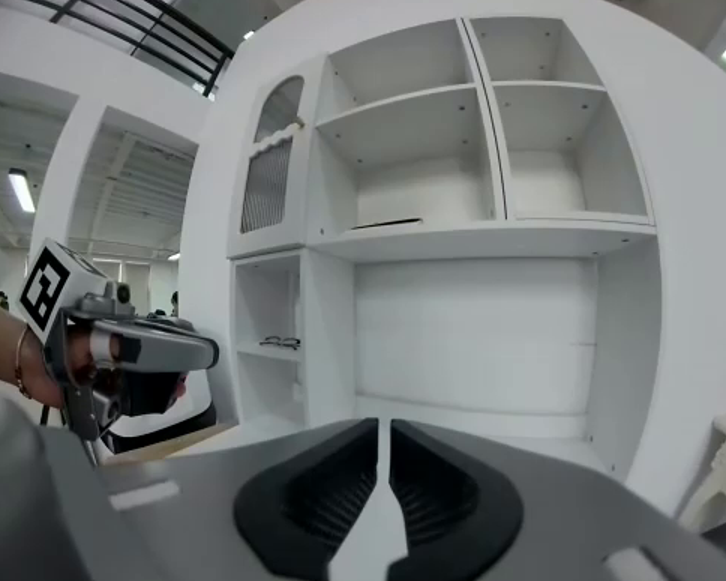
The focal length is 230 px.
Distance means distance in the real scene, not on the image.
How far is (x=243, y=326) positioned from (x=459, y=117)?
0.810 metres

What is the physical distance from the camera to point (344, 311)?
2.144ft

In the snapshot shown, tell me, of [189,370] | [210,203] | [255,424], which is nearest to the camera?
[189,370]

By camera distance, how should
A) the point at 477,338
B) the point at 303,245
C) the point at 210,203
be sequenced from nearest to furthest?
1. the point at 303,245
2. the point at 477,338
3. the point at 210,203

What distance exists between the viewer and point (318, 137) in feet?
1.763

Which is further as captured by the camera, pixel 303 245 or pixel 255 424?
pixel 255 424

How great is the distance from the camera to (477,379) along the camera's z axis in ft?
1.790

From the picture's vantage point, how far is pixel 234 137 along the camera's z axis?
117.3 cm

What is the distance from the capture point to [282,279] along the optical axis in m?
0.796

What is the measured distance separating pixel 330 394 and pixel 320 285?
0.950 ft

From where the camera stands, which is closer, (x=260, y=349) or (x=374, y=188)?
(x=260, y=349)

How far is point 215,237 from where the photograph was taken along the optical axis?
1153mm

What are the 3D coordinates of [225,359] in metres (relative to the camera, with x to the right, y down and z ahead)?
(-0.709, 0.340, 1.047)

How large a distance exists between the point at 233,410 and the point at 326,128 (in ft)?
4.185

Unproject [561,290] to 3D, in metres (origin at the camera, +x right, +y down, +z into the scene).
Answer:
(0.513, -0.010, 0.464)

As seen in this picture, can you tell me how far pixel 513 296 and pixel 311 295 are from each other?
0.516 m

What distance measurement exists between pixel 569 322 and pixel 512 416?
297 mm

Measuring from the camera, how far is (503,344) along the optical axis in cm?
52.4

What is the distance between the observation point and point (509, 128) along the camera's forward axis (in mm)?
444

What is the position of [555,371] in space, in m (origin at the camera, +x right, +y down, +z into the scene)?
(0.505, 0.207, 0.451)

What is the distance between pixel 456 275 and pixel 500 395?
14.09 inches

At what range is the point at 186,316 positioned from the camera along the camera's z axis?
1.311 metres

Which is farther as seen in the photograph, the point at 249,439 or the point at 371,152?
the point at 371,152
